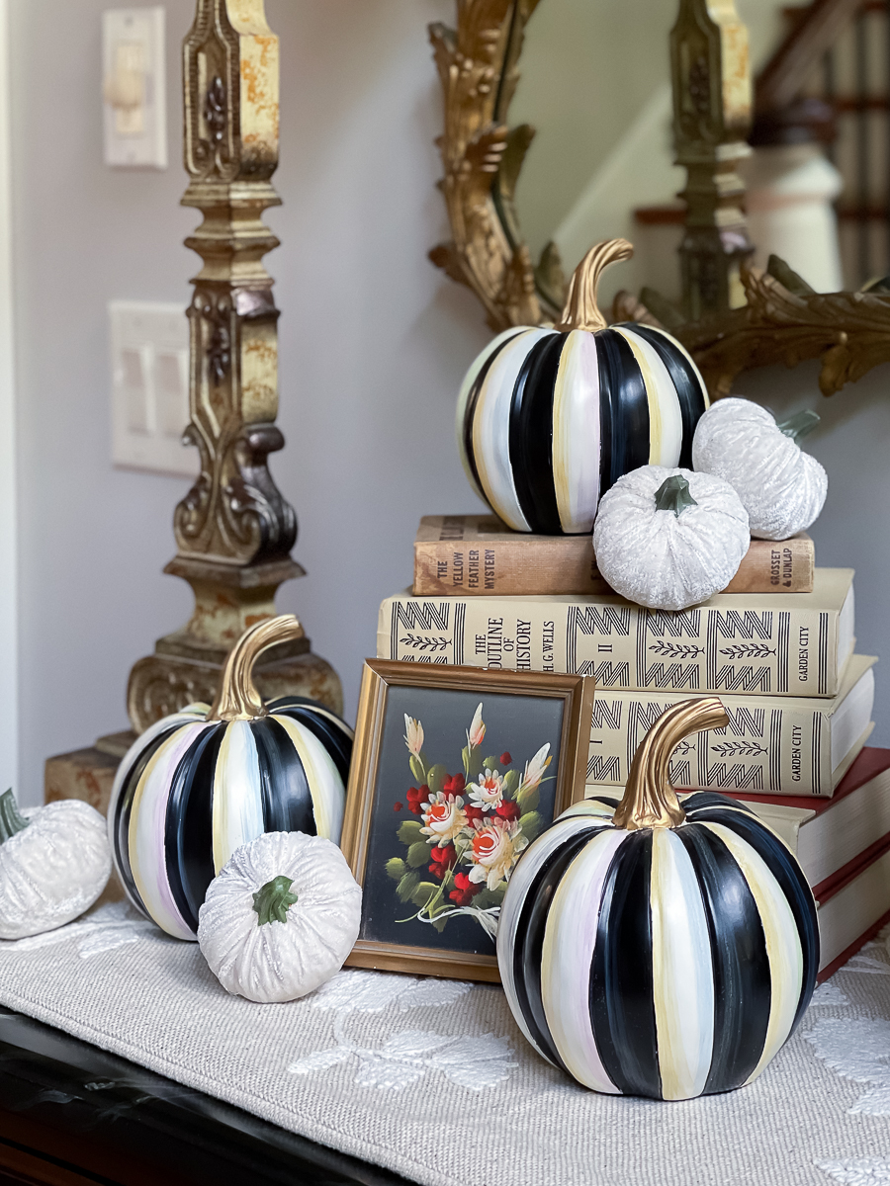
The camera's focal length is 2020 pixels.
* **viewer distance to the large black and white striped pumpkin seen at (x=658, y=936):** 0.761 meters
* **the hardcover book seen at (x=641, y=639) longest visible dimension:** 0.207 meters
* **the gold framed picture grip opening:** 0.087 meters
